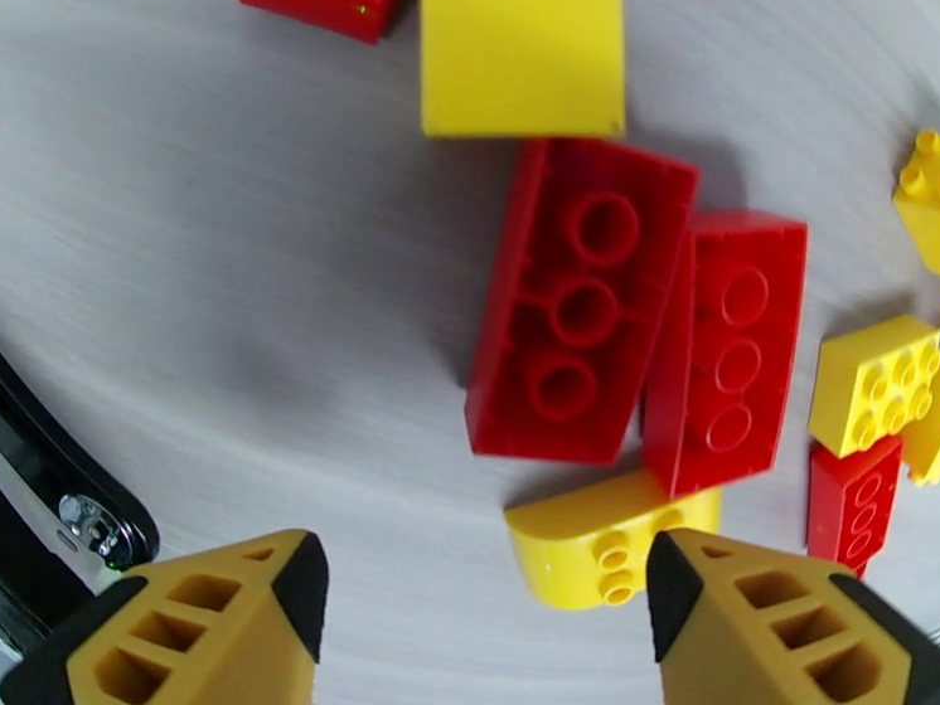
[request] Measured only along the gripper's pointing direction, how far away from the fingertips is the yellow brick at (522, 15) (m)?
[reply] 0.027 meters.
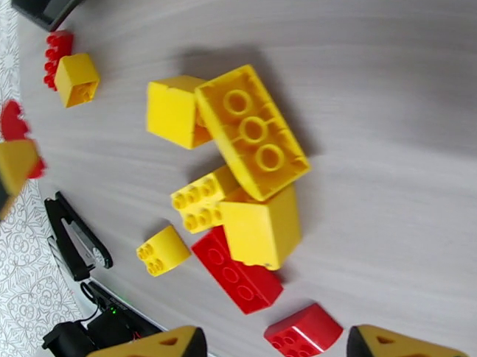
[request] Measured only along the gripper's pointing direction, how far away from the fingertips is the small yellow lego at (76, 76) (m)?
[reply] 0.176 meters.
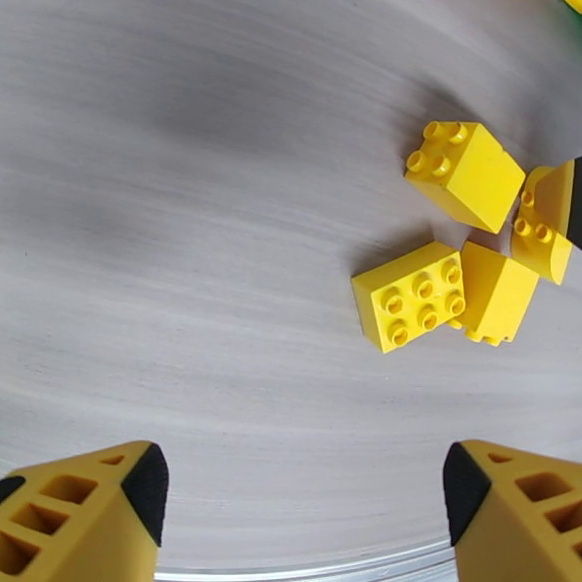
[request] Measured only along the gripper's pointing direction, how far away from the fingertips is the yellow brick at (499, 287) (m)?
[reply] 0.097 meters.
